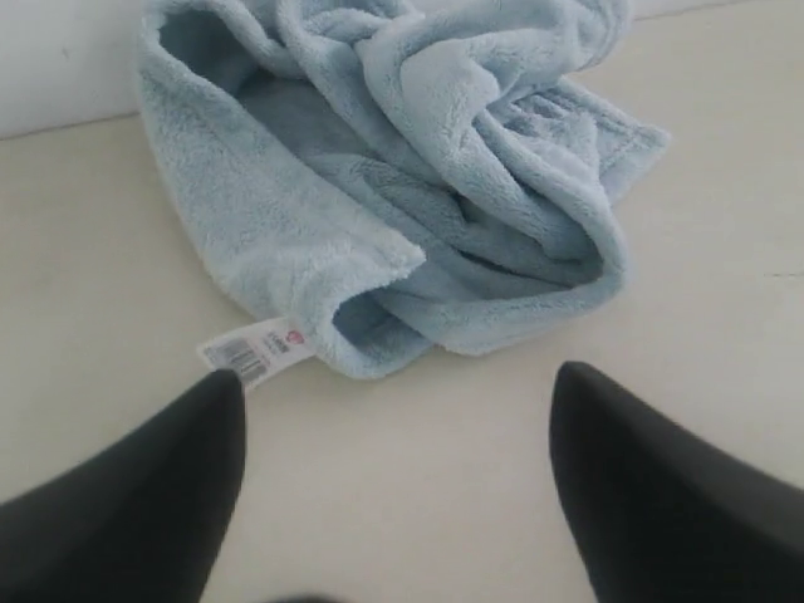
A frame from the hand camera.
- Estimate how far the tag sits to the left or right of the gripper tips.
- left: 2.6 in
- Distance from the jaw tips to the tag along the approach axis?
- around 5.6 in
